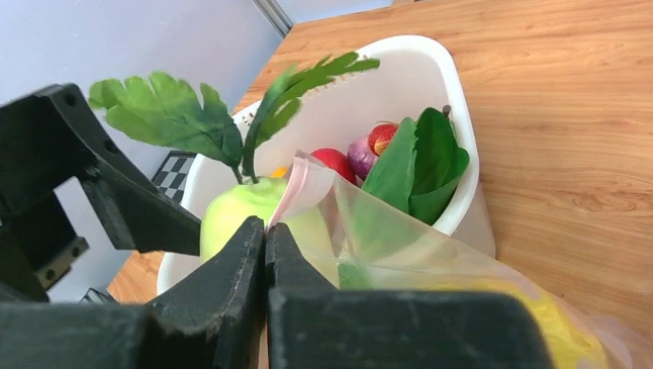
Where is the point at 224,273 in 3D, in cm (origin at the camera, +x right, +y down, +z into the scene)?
(-2.3, 2.0, 9.5)

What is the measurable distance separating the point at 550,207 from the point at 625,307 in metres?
0.107

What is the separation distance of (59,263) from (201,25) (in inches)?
30.92

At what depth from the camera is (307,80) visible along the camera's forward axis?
0.197 meters

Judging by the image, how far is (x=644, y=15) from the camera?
505 mm

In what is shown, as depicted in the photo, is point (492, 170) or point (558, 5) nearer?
point (492, 170)

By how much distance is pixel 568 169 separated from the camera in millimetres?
447

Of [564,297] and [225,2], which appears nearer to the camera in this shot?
[564,297]

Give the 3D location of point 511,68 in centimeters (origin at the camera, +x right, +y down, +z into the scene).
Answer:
(23.1, -14.6, 56.3)

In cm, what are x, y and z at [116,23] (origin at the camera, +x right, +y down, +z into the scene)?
(-39.7, -30.5, 77.7)

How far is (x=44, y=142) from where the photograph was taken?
212 mm

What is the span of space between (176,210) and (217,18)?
2.677 ft

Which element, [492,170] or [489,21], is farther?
[489,21]

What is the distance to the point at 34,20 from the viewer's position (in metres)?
0.681

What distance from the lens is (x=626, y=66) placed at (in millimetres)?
479

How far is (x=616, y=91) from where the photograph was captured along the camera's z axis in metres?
0.469

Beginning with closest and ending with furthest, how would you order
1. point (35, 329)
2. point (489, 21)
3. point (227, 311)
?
point (35, 329)
point (227, 311)
point (489, 21)

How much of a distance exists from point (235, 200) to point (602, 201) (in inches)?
14.26

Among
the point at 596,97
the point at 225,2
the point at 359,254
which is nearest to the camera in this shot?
the point at 359,254

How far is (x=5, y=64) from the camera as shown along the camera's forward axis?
0.661m

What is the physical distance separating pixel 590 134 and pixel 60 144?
47.0 cm

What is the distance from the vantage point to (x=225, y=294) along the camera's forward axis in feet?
0.273

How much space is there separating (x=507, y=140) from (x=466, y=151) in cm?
21.5
